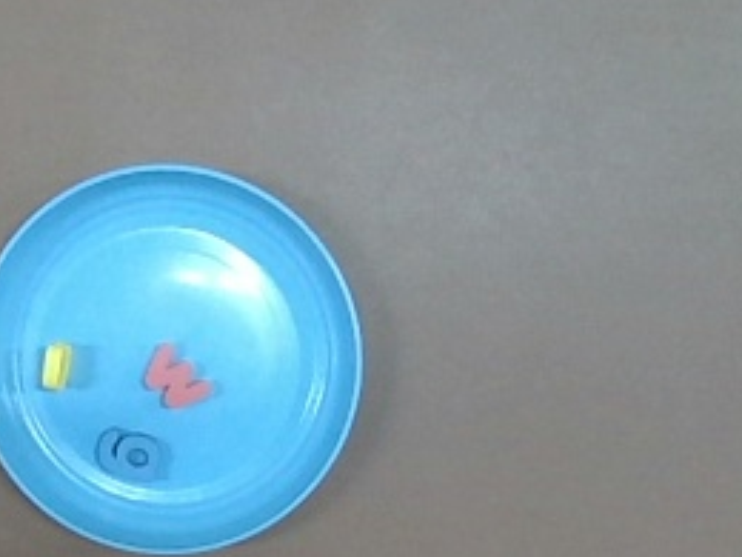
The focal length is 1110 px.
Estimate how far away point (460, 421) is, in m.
0.582
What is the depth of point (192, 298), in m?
0.570
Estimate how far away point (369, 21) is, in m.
0.555
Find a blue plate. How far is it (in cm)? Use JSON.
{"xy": [166, 327], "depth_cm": 57.2}
